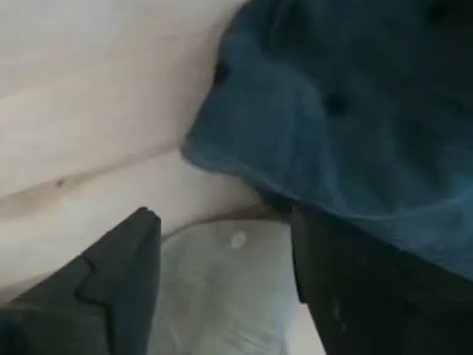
(1) Should a hand pushing the dark denim cap located at (409,76) toward the gripper rest on its right side, camera's view?
Solution: yes
(2) If a robot misplaced the dark denim cap located at (409,76) onto the tan cap located at (218,288)'s location, which direction in the image fixes it, right or left?
Solution: right
